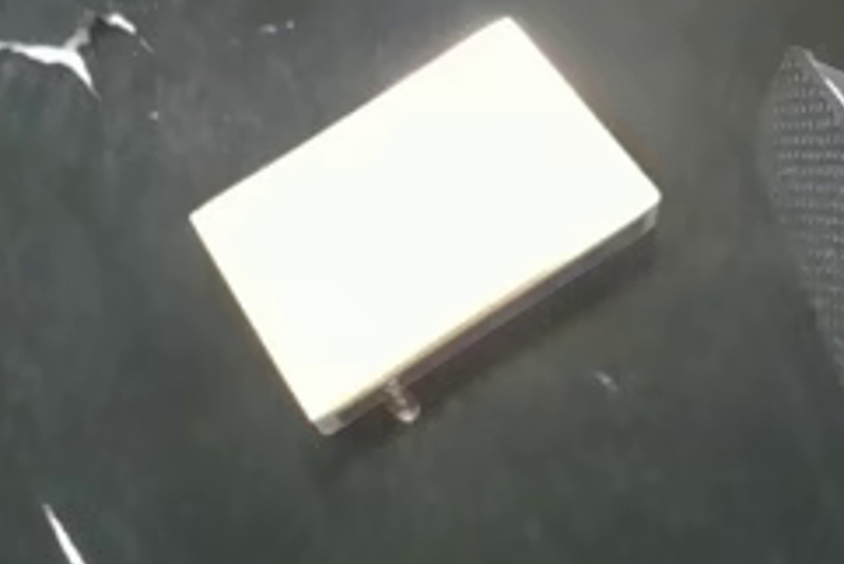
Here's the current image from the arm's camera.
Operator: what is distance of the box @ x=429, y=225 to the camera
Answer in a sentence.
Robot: The box @ x=429, y=225 sits 27.3 centimetres from the camera.
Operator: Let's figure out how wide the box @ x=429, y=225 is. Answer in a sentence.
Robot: To fit around the box @ x=429, y=225, the fingers should spread 6.4 centimetres.
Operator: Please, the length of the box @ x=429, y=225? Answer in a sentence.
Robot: The estimated length of the box @ x=429, y=225 is 9.7 centimetres.
